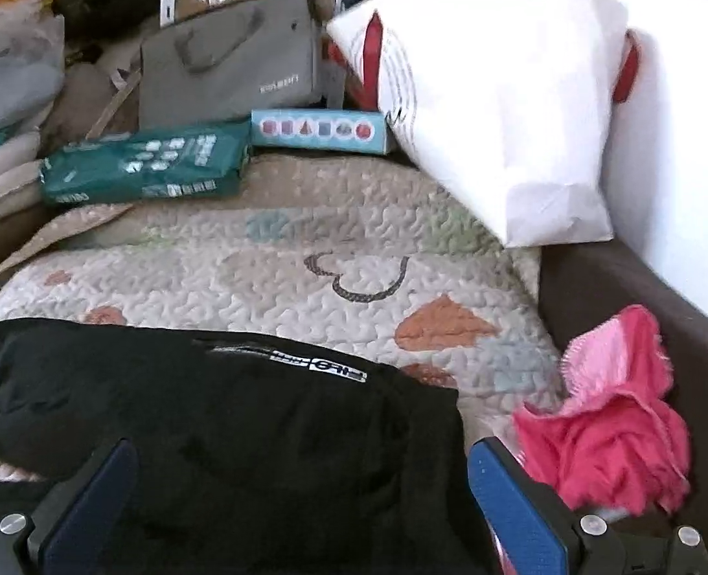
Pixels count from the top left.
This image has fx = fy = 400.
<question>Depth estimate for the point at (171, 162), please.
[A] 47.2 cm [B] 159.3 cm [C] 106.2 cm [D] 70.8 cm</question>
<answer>A</answer>
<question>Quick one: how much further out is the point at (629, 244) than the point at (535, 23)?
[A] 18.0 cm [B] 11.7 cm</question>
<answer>B</answer>
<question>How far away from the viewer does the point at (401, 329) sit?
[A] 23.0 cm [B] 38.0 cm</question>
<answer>B</answer>
